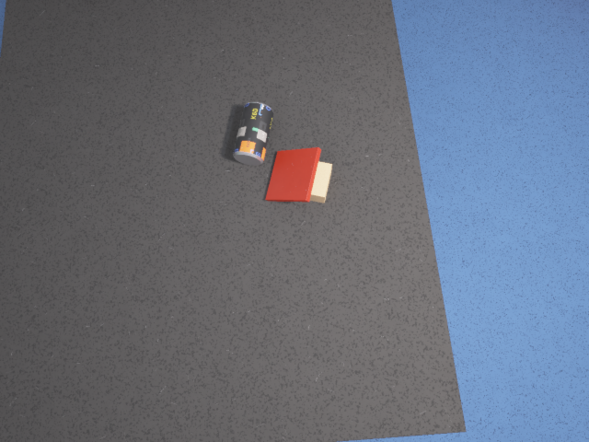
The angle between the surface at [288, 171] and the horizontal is 34°.
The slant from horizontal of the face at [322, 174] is 0°.
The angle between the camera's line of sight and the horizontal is 76°.
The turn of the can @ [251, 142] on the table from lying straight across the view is 79°.
